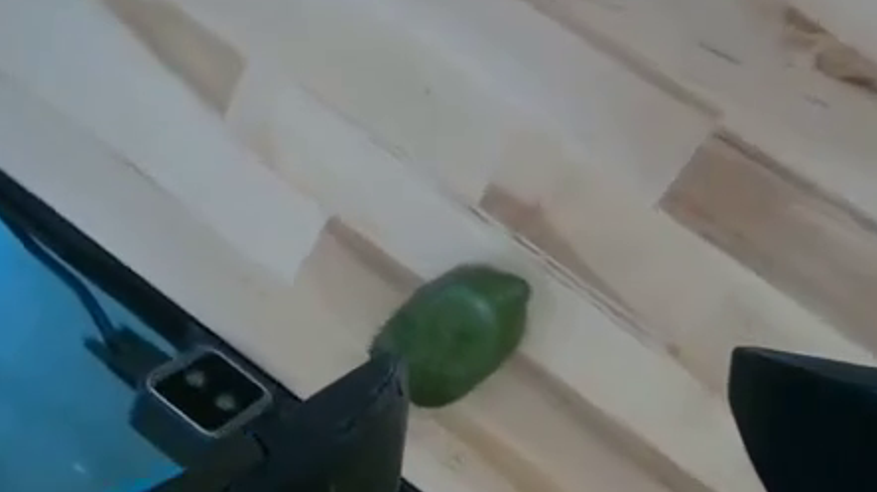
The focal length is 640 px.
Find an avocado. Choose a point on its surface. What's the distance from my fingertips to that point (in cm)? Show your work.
Where the fingertips would meet: at (574, 376), depth ≈ 10.9 cm
Avocado: at (451, 336), depth ≈ 26.3 cm
Ahead = object depth - fingertip depth = 26.3 - 10.9 = 15.4 cm
Right of the fingertips ≈ -3.6 cm
Down from the fingertips ≈ 1.0 cm
Distance = √(ahead² + right² + down²) = √(15.4² + (-3.6)² + 1.0²) = 15.8 cm
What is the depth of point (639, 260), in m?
0.272
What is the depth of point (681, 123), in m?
0.256
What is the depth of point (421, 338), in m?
0.264
